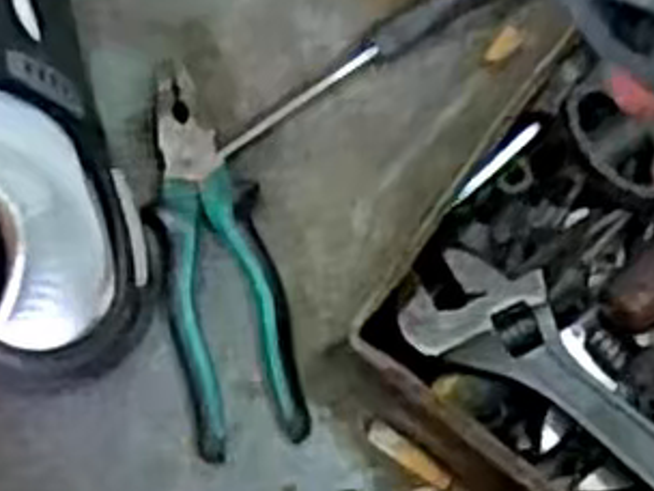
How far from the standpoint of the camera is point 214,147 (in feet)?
2.358

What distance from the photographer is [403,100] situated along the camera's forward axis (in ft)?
2.434

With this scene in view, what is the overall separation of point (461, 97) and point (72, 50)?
19.6 cm

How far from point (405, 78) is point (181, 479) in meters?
0.228

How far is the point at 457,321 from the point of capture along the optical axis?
0.642 m

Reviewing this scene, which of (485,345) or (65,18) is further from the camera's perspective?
(65,18)

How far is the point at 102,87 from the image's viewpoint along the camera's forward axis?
72.4cm

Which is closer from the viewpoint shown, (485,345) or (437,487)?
(485,345)

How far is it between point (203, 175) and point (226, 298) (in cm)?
6.1

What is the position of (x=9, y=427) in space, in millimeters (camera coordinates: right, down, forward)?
(-151, 86, 692)

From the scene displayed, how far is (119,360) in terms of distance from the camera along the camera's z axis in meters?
0.706

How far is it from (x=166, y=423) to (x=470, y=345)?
0.527 ft

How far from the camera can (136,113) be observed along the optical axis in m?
0.719

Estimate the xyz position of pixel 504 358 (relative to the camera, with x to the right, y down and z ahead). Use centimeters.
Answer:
(7.7, 4.9, 63.7)

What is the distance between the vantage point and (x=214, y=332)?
0.717m

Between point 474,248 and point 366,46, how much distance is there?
0.464 ft

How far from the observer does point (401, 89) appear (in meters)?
0.742

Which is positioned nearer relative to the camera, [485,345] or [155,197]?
[485,345]

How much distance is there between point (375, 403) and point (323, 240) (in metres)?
0.085

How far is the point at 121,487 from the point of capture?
27.56 inches

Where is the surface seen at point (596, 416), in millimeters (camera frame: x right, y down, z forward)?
(116, 74, 636)
